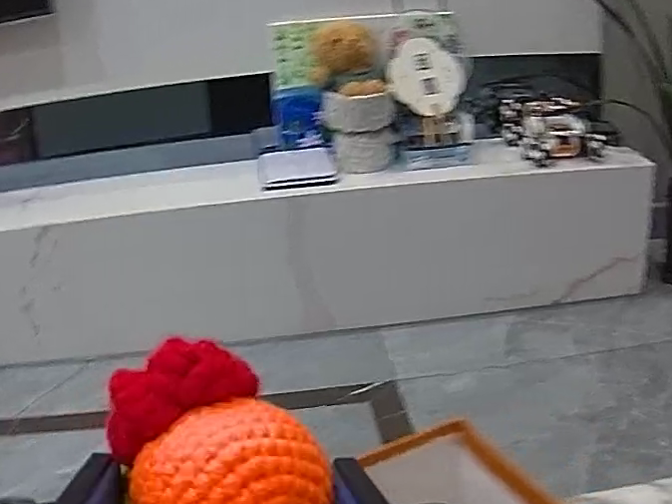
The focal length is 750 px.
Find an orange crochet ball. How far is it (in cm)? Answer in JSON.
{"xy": [230, 497], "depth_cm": 11.7}
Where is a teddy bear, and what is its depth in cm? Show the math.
Position in the image: (341, 47)
Opposite edges: (312, 62), (374, 55)
Size in the image = √((374 − 312)² + (62 − 55)²) = 62 px
Real size ≈ 12.8 cm
Distance from the camera = focal length × real size / size in the image = 750 × 12.8 / 62 = 154.8 cm
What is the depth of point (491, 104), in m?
1.609
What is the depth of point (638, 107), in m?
1.593
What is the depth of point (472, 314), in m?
1.527
